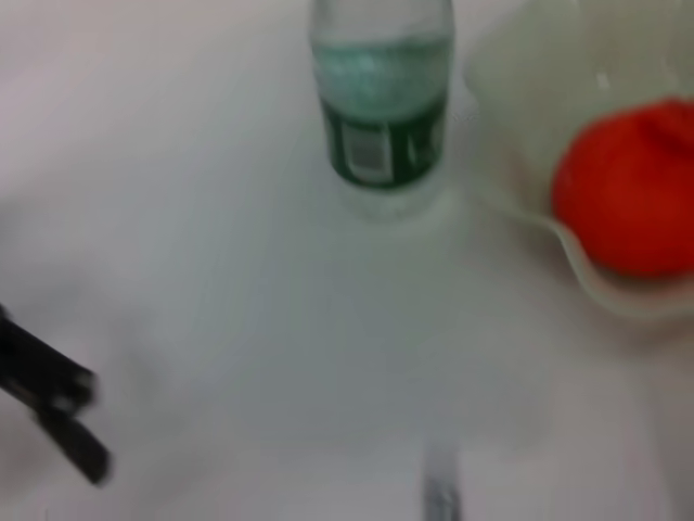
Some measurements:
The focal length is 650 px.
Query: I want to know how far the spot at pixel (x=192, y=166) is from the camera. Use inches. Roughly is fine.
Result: about 15 in
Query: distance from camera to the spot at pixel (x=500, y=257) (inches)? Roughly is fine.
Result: about 13 in
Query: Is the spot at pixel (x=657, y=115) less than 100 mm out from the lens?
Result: no
